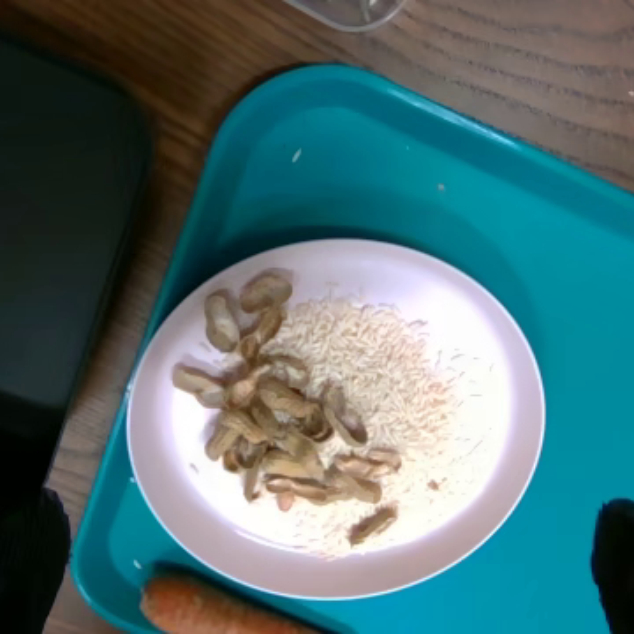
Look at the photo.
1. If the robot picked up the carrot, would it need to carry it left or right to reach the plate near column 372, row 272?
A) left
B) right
B
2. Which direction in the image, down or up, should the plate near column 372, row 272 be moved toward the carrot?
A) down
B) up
A
